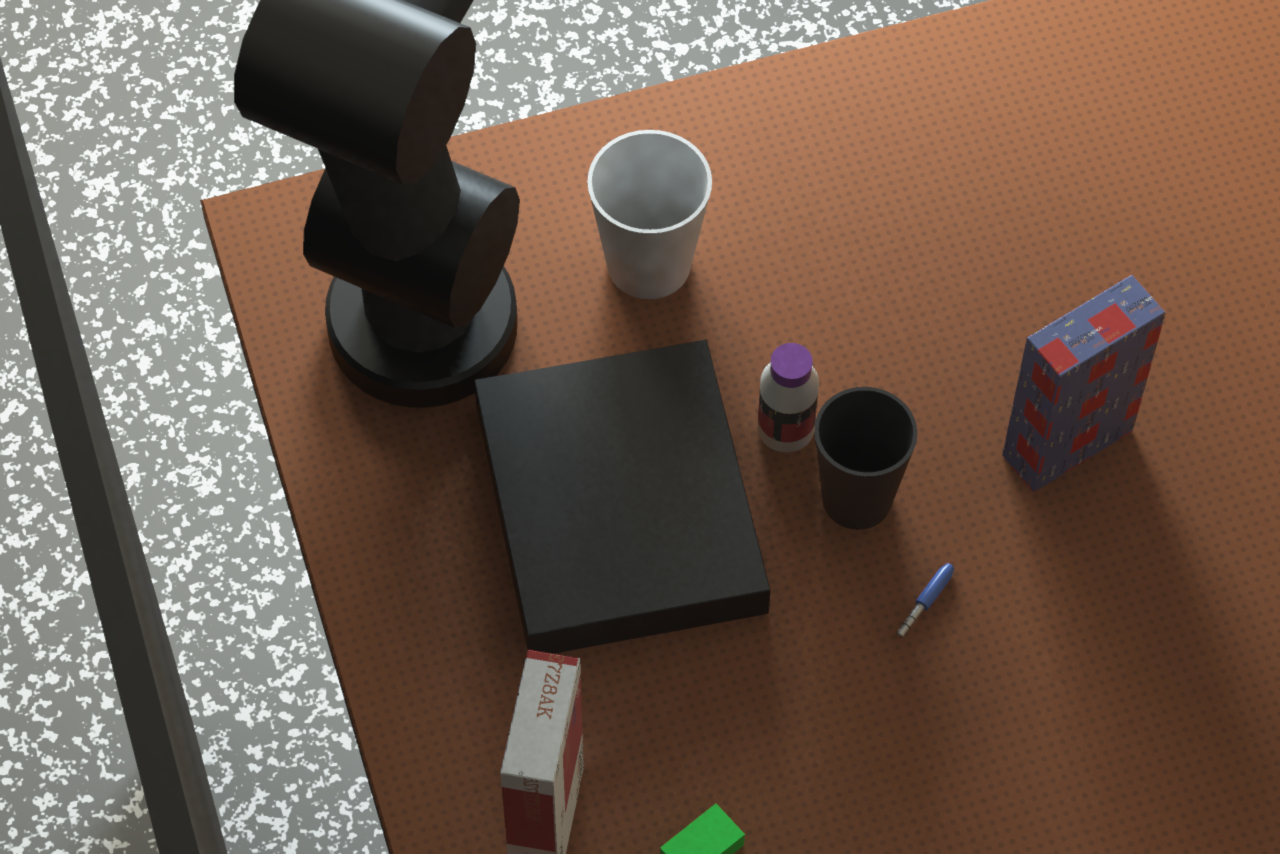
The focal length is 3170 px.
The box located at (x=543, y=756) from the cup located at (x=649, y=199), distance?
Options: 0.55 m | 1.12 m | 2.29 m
0.55 m
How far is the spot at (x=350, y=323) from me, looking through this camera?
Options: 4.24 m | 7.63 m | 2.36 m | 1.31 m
2.36 m
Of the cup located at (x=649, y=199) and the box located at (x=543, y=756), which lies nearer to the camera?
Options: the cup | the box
the box
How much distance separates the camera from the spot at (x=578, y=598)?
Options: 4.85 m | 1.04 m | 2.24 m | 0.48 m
2.24 m
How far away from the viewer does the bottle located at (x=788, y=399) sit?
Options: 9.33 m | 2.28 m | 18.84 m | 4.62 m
2.28 m
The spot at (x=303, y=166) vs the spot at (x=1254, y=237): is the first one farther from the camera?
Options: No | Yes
Yes
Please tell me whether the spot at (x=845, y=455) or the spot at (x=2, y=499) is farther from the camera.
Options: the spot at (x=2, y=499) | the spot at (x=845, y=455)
the spot at (x=2, y=499)
